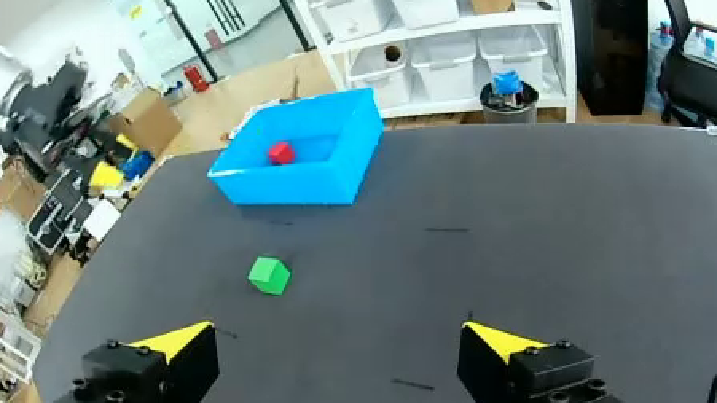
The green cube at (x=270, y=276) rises 3cm from the table.
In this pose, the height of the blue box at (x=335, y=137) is 7cm.
